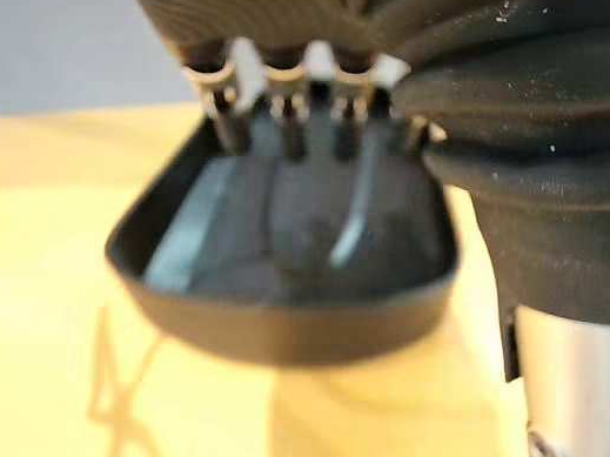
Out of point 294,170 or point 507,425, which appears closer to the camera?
point 507,425

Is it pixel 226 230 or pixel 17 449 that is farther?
pixel 226 230

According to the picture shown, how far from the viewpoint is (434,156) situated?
0.072 metres

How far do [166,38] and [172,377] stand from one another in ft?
0.497

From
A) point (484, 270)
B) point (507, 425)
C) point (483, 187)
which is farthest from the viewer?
point (484, 270)

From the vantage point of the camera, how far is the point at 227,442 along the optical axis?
0.152 metres

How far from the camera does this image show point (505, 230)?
6.6 centimetres

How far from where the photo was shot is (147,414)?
0.165 m

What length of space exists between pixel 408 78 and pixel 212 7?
0.050m

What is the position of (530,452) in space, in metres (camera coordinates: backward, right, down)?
(-0.083, 0.052, 0.052)

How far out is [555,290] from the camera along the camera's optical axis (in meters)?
0.065

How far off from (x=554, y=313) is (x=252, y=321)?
4.21 inches

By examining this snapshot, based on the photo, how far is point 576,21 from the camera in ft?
0.152

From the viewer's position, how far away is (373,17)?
0.065 metres

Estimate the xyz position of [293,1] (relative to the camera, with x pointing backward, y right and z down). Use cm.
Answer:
(-7.6, -0.2, -4.9)

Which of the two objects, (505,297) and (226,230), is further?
(226,230)

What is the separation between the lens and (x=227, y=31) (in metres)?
0.090

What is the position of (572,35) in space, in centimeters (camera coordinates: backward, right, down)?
(-4.6, 3.5, -2.5)

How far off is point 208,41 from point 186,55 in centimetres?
1.3

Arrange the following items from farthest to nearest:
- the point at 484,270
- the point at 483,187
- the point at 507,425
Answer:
the point at 484,270 → the point at 507,425 → the point at 483,187

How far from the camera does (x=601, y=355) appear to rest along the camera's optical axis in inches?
2.56

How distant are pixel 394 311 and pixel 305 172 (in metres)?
0.136

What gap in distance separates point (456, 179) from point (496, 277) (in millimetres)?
24
